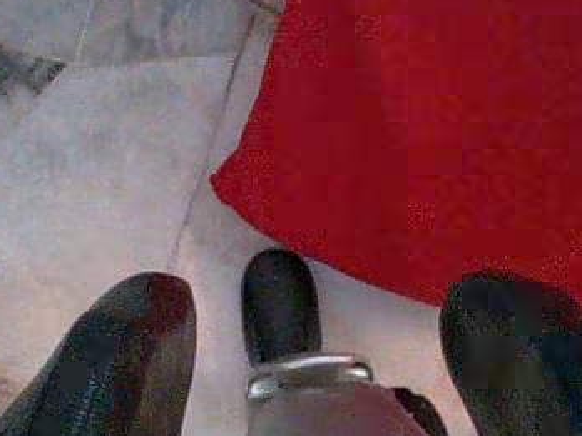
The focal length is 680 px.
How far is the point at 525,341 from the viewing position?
0.254ft

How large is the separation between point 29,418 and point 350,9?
0.30m

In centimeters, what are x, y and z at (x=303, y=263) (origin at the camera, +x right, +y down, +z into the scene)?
(1.2, 4.3, 62.1)

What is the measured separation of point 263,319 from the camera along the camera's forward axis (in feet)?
1.94

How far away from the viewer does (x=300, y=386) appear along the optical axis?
0.29 metres

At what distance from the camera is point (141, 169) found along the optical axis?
624mm

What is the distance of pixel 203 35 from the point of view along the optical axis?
625 mm

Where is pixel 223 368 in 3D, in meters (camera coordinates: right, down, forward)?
(-0.064, 0.143, 0.626)

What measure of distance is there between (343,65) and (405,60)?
0.117 feet

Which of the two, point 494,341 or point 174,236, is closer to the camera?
point 494,341

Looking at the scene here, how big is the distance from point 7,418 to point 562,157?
355 mm

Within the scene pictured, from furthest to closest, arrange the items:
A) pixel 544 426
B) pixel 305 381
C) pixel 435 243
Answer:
pixel 435 243
pixel 305 381
pixel 544 426

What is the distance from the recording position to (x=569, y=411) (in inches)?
2.60

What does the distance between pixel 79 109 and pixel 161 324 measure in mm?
585

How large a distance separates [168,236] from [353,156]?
0.860 ft

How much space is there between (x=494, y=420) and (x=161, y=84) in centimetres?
57.5

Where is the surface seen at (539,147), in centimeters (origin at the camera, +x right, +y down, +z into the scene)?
(13.5, -3.8, 36.7)

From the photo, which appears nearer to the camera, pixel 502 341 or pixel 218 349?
pixel 502 341

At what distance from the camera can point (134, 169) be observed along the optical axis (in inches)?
24.55

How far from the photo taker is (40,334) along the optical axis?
621mm

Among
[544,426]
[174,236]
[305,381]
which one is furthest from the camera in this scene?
[174,236]

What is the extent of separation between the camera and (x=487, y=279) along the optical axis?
9.8 centimetres

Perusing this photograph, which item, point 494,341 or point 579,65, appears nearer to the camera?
point 494,341
